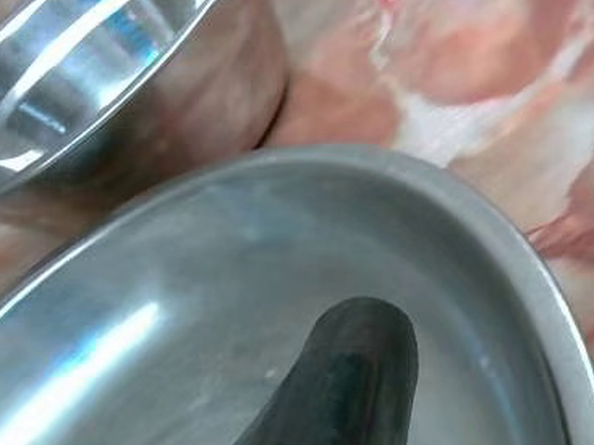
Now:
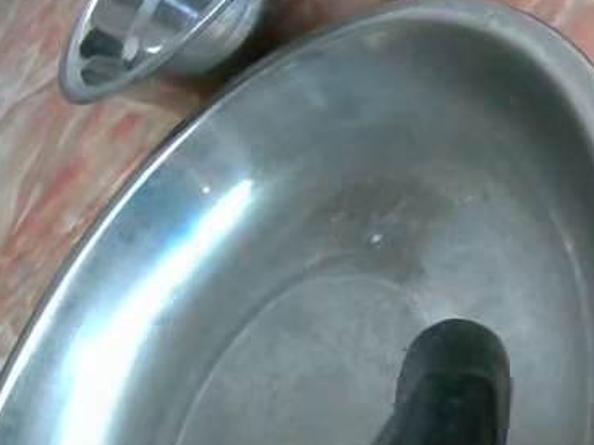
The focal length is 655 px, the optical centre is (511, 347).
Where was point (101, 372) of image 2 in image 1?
out of view
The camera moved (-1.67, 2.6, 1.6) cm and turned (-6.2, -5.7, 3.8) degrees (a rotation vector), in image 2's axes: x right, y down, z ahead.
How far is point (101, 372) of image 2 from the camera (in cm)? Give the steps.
Same point in image 1: out of view, so can't triangulate
Estimated depth ≈ 18.2 cm
